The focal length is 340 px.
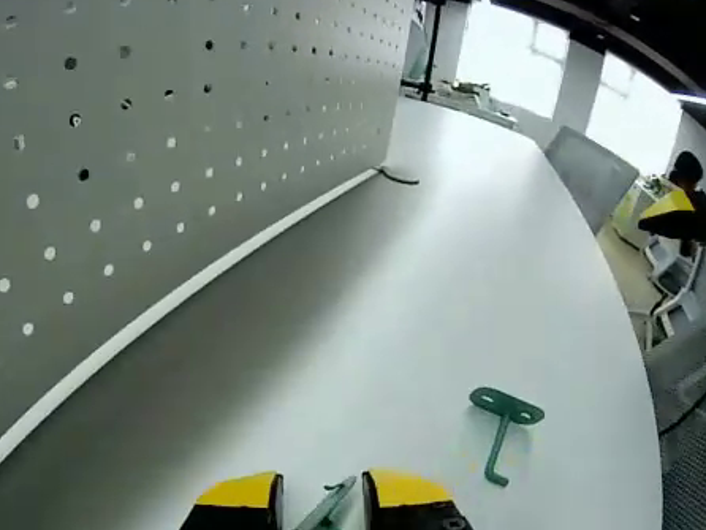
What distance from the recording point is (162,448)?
0.115 metres

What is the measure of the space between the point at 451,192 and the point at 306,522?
1.393ft

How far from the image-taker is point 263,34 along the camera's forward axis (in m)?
0.165

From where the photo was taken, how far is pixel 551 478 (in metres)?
0.131

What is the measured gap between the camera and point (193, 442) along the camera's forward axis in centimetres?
12.2

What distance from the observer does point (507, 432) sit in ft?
0.502

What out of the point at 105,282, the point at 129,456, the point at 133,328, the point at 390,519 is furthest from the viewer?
the point at 133,328

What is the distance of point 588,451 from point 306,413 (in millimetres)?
176

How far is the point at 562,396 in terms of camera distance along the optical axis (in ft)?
0.590

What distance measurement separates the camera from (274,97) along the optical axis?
20.3 cm

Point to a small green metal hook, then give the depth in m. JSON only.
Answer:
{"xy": [318, 519], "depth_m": 0.093}

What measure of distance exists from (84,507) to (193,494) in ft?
0.180

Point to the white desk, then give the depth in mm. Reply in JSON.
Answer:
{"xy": [475, 258], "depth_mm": 298}

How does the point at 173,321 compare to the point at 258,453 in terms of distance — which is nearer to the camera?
the point at 258,453

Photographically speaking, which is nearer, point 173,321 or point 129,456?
point 129,456

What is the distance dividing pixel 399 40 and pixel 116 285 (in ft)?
1.284

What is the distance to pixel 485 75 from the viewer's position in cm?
413.8

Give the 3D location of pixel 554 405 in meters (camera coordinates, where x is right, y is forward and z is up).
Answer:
(0.132, 0.172, -0.083)

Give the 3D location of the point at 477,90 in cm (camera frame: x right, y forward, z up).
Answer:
(136.9, 312.4, 192.3)
